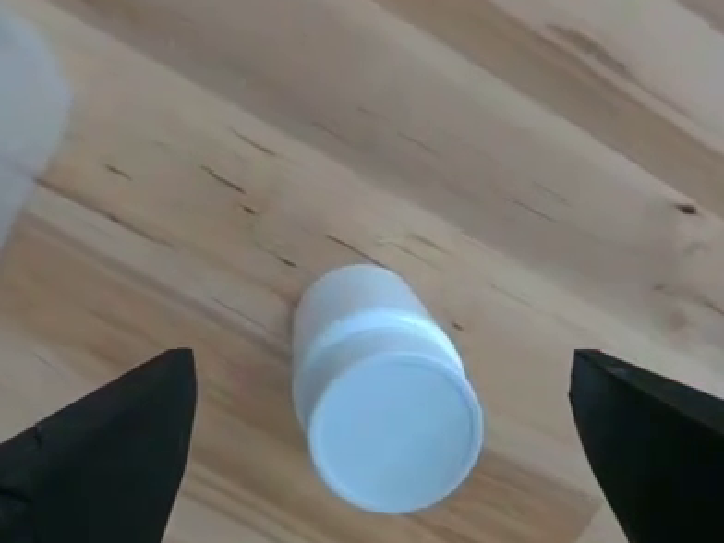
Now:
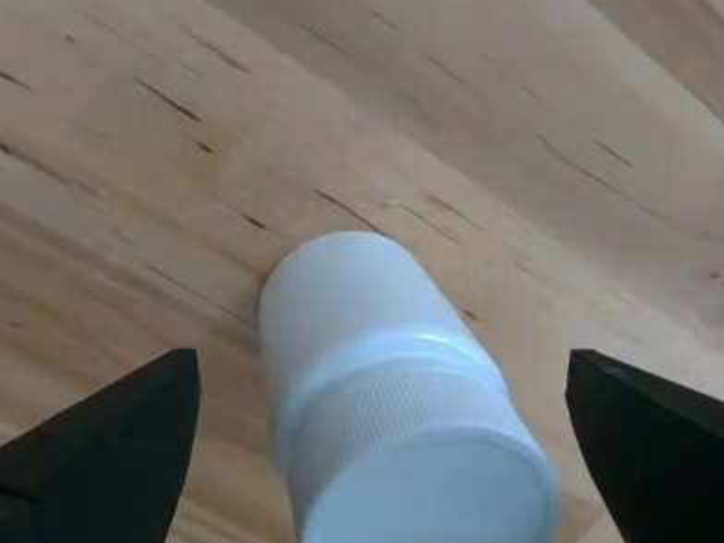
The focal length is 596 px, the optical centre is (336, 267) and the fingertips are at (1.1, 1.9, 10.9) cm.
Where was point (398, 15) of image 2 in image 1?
[378, 109]
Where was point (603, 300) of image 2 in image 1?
[567, 311]
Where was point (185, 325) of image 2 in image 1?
[239, 342]
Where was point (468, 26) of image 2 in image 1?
[430, 112]
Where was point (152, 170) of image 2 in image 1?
[213, 229]
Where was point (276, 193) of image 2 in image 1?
[301, 240]
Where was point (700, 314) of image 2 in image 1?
[654, 321]
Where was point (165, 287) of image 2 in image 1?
[223, 313]
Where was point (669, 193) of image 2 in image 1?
[604, 222]
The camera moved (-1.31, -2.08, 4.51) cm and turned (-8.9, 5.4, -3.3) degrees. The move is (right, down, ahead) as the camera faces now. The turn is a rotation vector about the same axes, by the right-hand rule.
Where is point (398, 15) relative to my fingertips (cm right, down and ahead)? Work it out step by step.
Same point in image 1: (378, 109)
Lens distortion: small
Without the rotation = (378, 109) rotated by (8.9, -5.4, 3.3) degrees = (335, 7)
Parallax in x = 335 - 398 = -63 px
Pixels from centre = 335 - 336 = -1 px
Depth = (focal length × move right - pixels from centre × move ahead) / parallax = (596 × (-1.31) - (-1) × 4.51) / (-63) = (-780.76 - (-4.51)) / (-63) = -776.25 / (-63) = 12.3 cm
Right of the camera = (x - centre x) × depth / focal length = (398 - 336) × 12.3 / 596 = 1.3 cm
Down from the camera = (y - centre y) × depth / focal length = (15 - 267) × 12.3 / 596 = -5.2 cm
Offset = (right, down, depth) - fingertips = (1.3, -5.2, 12.3) - (1.1, 1.9, 10.9) = (0.2, -7.1, 1.4) cm
Would the fingertips close on that exact spot? no
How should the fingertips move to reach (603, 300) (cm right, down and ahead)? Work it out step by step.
Same point in image 1: (567, 311)
Lens distortion: small
Without the rotation = (567, 311) rotated by (8.9, -5.4, 3.3) degrees = (504, 230)
Parallax in x = 504 - 603 = -99 px
Pixels from centre = 504 - 336 = 168 px
Depth = (focal length × move right - pixels from centre × move ahead) / parallax = (596 × (-1.31) - 168 × 4.51) / (-99) = (-780.76 - 757.68) / (-99) = -1538.44 / (-99) = 15.5 cm
Right of the camera = (x - centre x) × depth / focal length = (603 - 336) × 15.5 / 596 = 6.9 cm
Down from the camera = (y - centre y) × depth / focal length = (300 - 267) × 15.5 / 596 = 0.9 cm
Offset = (right, down, depth) - fingertips = (6.9, 0.9, 15.5) - (1.1, 1.9, 10.9) = (5.8, -1.0, 4.6) cm
Would the fingertips close on that exact spot? no
